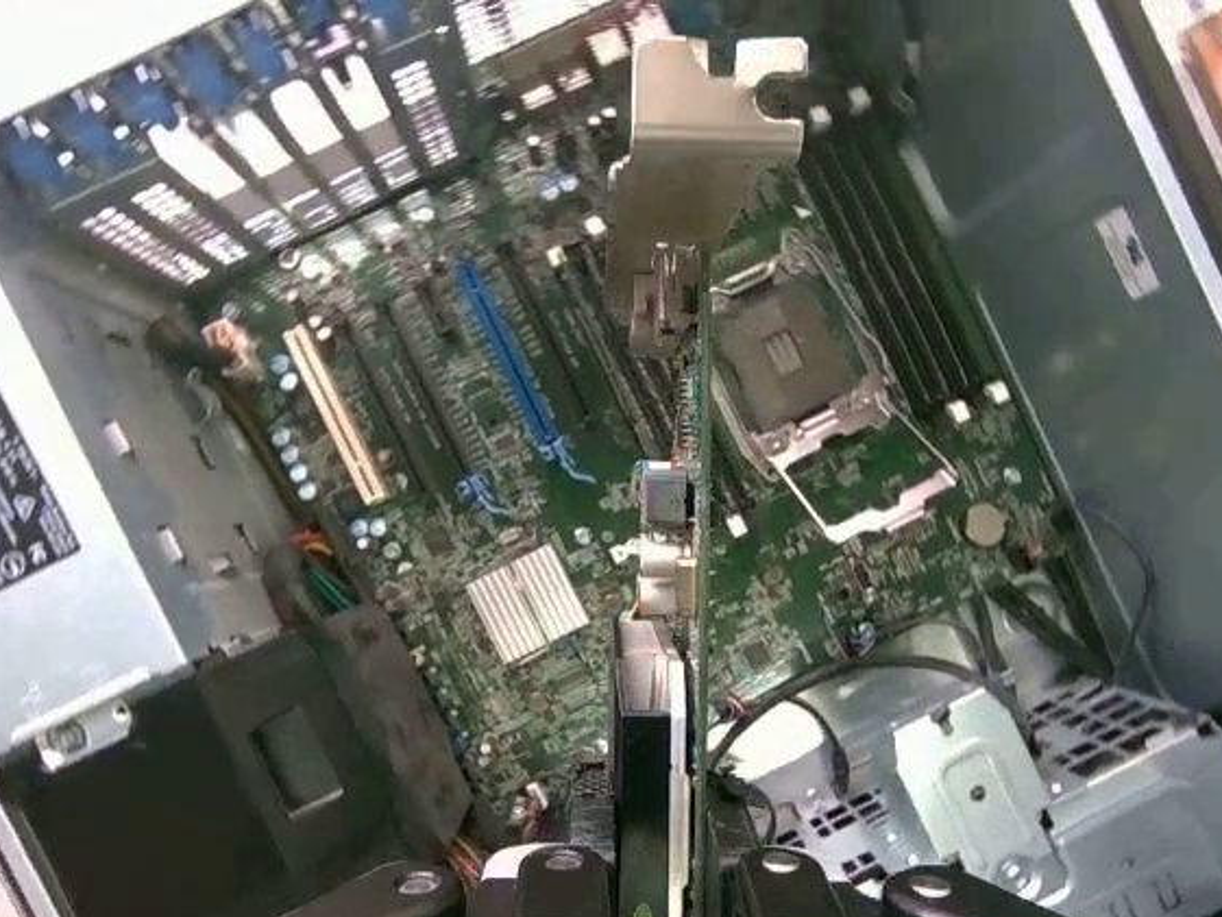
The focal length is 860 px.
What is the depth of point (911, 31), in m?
0.351
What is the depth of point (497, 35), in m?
0.345
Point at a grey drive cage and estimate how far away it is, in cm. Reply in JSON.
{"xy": [966, 783], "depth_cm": 32.4}
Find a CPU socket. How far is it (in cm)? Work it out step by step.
Location: (813, 373)
Edges: (739, 445), (883, 360)
Size in the image = √((883 - 739)² + (445 - 360)²) = 167 px
True size ≈ 7.9 cm
Depth = focal length × true size / size in the image = 860 × 7.9 / 167 = 40.7 cm
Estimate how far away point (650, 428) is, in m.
0.392
